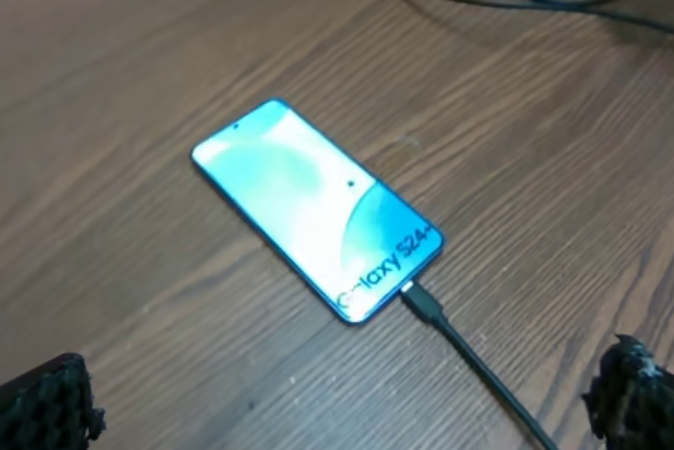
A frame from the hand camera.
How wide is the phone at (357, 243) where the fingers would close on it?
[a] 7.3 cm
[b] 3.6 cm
[a]

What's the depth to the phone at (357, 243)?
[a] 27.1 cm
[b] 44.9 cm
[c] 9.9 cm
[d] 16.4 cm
[a]

